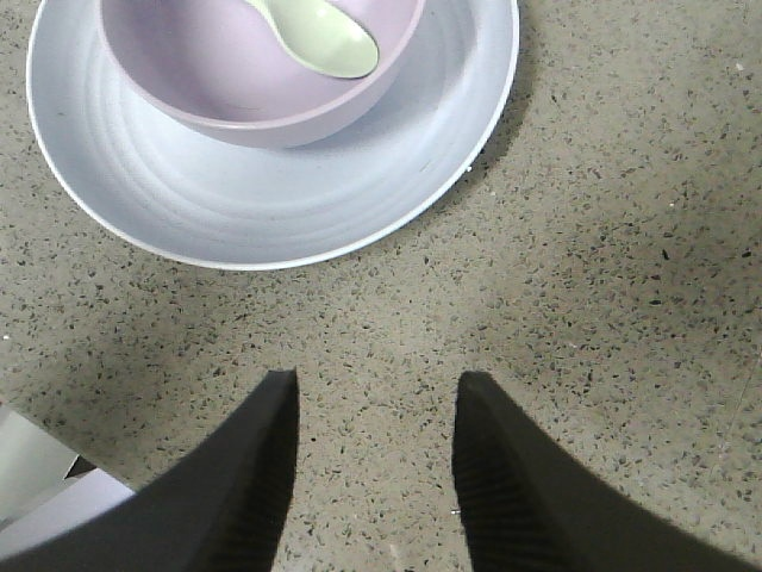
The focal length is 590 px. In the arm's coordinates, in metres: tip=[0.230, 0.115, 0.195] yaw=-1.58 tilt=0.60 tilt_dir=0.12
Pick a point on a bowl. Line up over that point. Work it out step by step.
Bowl: at (205, 60)
Spot straight below the gripper: (401, 412)
Offset right in the image ~ -0.093 m
Offset up in the image ~ 0.159 m
Image right, in the arm's axes = (cos(yaw), sin(yaw)) = (cos(-1.58), sin(-1.58)) = (-0.009, -1.000)
Image up, in the arm's axes = (-sin(yaw), cos(yaw)) = (1.000, -0.009)
Move = offset right * image right + offset up * image up = -0.093 * (-0.009, -1.000) + 0.159 * (1.000, -0.009) = (0.160, 0.092) m
New position = tip + move = (0.230, 0.115) + (0.160, 0.092) = (0.390, 0.207) m
Distance to move = sqrt(0.160**2 + 0.092**2) = 0.185 m
Lined up before the move (within 0.02 m)? 0.185 >= 0.02, so no
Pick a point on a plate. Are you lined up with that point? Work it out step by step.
Plate: at (197, 199)
Spot straight below the gripper: (401, 412)
Offset right in the image ~ -0.092 m
Offset up in the image ~ 0.090 m
Image right, in the arm's axes = (cos(yaw), sin(yaw)) = (cos(-1.58), sin(-1.58)) = (-0.009, -1.000)
Image up, in the arm's axes = (-sin(yaw), cos(yaw)) = (1.000, -0.009)
Move = offset right * image right + offset up * image up = -0.092 * (-0.009, -1.000) + 0.090 * (1.000, -0.009) = (0.091, 0.091) m
New position = tip + move = (0.230, 0.115) + (0.091, 0.091) = (0.321, 0.206) m
Distance to move = sqrt(0.091**2 + 0.091**2) = 0.129 m
Lined up (within 0.02 m)? 0.129 >= 0.02, so no
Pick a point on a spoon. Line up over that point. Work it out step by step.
Spoon: at (316, 32)
Spot straight below the gripper: (401, 412)
Offset right in the image ~ -0.041 m
Offset up in the image ~ 0.170 m
Image right, in the arm's axes = (cos(yaw), sin(yaw)) = (cos(-1.58), sin(-1.58)) = (-0.009, -1.000)
Image up, in the arm's axes = (-sin(yaw), cos(yaw)) = (1.000, -0.009)
Move = offset right * image right + offset up * image up = -0.041 * (-0.009, -1.000) + 0.170 * (1.000, -0.009) = (0.170, 0.039) m
New position = tip + move = (0.230, 0.115) + (0.170, 0.039) = (0.400, 0.154) m
Distance to move = sqrt(0.170**2 + 0.039**2) = 0.174 m
Lined up before the move (within 0.02 m)? 0.174 >= 0.02, so no
